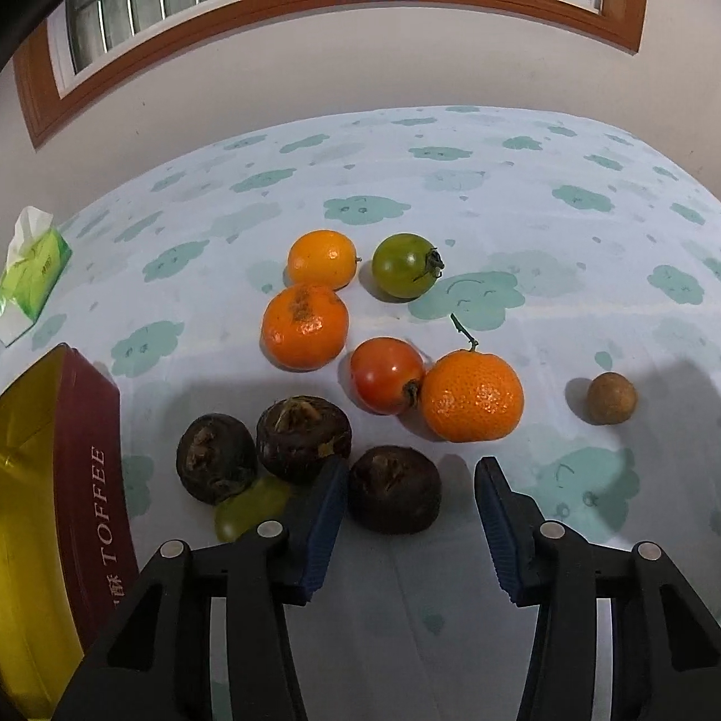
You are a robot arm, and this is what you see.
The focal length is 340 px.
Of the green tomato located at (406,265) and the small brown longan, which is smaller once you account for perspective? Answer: small brown longan
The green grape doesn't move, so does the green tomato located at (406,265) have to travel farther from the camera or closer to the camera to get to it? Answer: closer
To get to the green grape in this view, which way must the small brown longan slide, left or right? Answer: left
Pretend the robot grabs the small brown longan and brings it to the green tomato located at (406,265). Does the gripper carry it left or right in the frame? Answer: left
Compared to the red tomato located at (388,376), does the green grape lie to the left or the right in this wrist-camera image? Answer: left
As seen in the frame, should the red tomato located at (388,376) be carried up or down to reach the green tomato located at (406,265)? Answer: up
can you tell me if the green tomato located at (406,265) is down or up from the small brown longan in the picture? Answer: up
